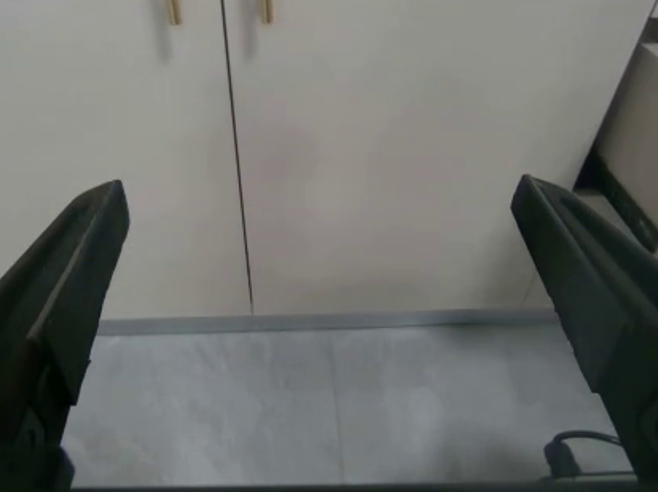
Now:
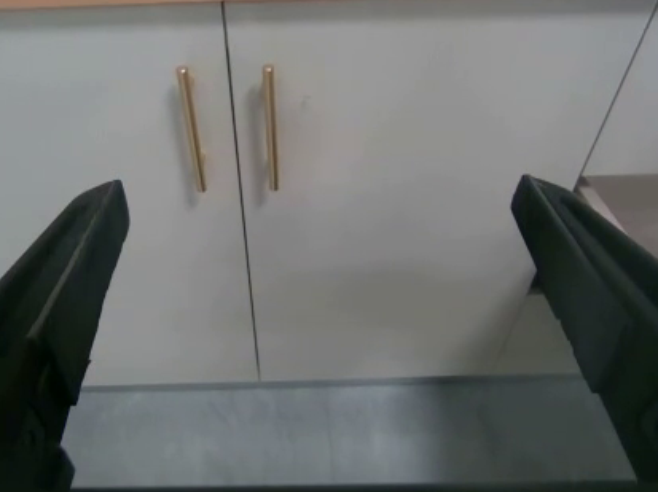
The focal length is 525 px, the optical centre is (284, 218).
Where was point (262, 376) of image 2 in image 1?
[255, 310]
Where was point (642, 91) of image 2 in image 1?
out of view
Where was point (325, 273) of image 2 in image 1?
[330, 161]
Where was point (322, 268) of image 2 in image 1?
[326, 154]
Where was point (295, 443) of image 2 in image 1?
[294, 392]
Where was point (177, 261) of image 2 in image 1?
[151, 142]
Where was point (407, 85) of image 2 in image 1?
out of view
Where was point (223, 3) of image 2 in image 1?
out of view
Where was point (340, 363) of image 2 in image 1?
[346, 292]
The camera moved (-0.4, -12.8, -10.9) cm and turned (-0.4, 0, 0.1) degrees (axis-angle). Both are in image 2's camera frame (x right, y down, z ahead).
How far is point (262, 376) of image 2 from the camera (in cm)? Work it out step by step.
In image 1: (255, 310)
Lens distortion: small
With the camera's turn undone = (255, 310) rotated by (0.4, 0, -0.1) degrees = (255, 306)
Parallax in y = 306 - 376 = -70 px
Pixels from centre = 306 - 218 = 88 px
Depth = (focal length × move down - pixels from centre × move ahead) / parallax = (525 × (-12.8) - 88 × (-10.9)) / (-70) = (-6720 - (-959.2)) / (-70) = -5760.8 / (-70) = 82.3 cm
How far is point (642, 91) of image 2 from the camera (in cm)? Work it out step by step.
In image 1: out of view, so can't triangulate
Depth ≈ 47.5 cm
